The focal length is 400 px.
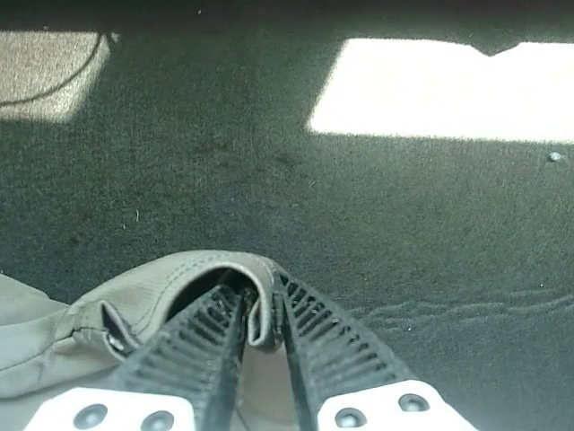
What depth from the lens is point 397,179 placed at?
0.844ft

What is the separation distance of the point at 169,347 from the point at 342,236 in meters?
0.165

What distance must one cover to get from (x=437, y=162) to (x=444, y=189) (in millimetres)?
19

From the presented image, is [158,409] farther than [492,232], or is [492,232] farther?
[492,232]

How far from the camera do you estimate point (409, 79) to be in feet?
0.882

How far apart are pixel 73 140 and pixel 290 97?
5.15 inches

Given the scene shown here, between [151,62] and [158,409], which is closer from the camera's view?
[158,409]

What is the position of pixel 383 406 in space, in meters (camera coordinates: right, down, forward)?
(0.016, 0.036, 0.076)

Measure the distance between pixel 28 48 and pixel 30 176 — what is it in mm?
79

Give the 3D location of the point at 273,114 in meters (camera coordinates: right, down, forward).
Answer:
(-0.014, -0.063, 0.253)

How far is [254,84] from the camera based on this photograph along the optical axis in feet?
0.834

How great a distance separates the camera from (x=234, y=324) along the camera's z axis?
0.348ft

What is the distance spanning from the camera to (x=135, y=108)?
0.242 metres

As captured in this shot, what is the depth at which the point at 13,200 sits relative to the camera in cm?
22.5

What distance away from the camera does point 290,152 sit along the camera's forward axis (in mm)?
251

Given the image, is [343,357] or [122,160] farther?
[122,160]

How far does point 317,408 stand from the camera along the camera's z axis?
0.079 m
